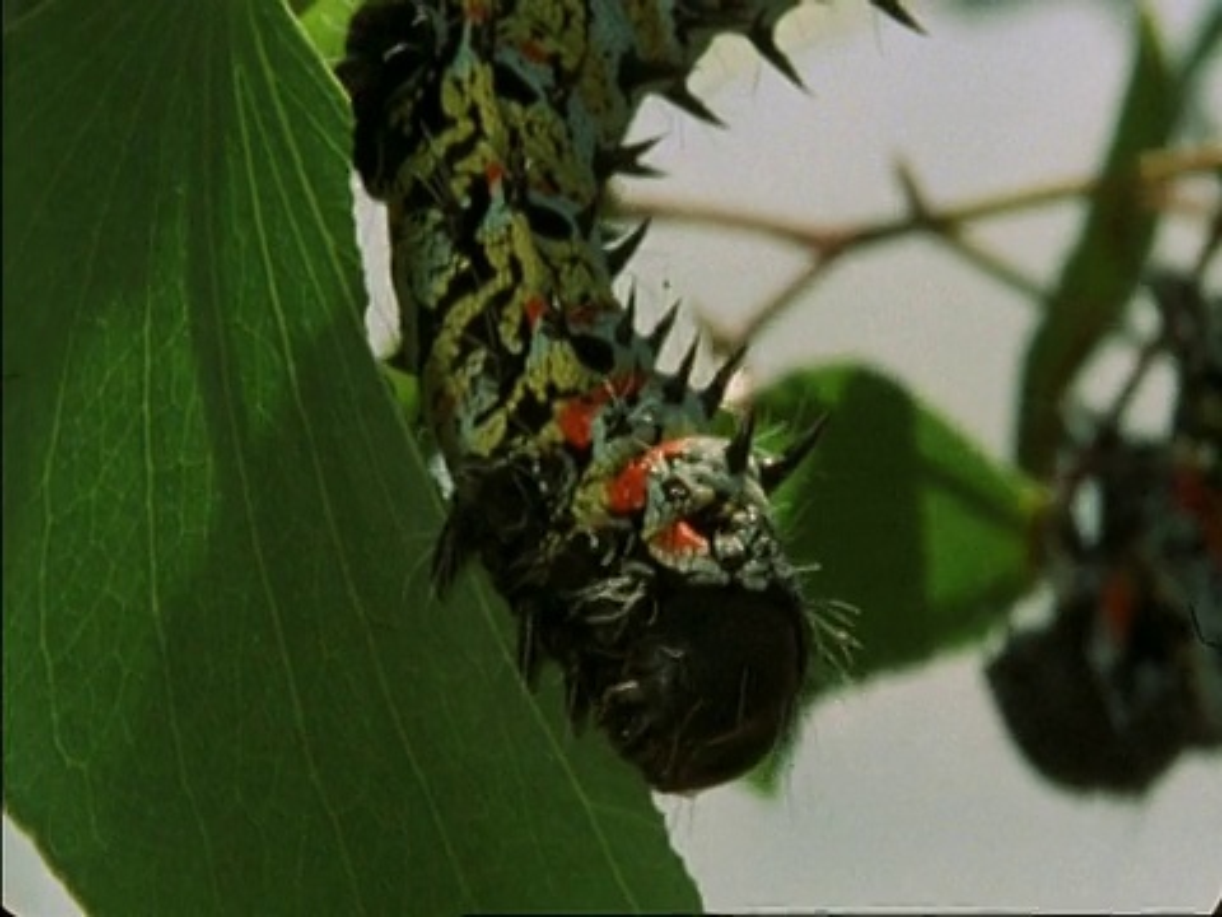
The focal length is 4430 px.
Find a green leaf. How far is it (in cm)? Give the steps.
Location: (899, 518)
Edges: (805, 373), (978, 635)
Size in pixels = sqrt((978 - 805)**2 + (635 - 373)**2) = 314 px
Physical size ~ 1.3 cm
Depth = focal length * physical size / size in pixels = 4430 * 1.3 / 314 = 18.3 cm
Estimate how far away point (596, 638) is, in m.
0.111
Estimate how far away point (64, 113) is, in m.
0.109
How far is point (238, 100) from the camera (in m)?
0.113
